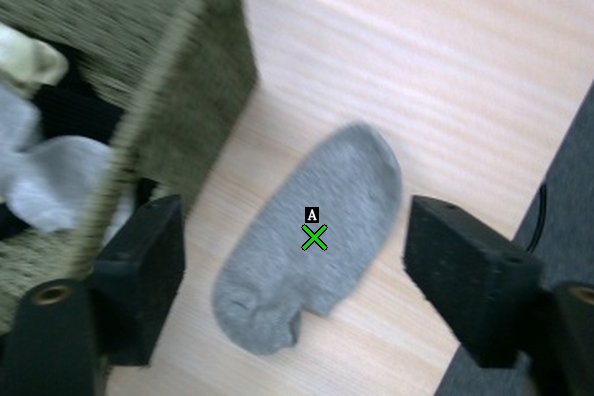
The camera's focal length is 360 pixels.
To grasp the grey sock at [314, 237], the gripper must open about 7.7 centimeters.
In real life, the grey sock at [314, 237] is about 15.7 centimeters long.
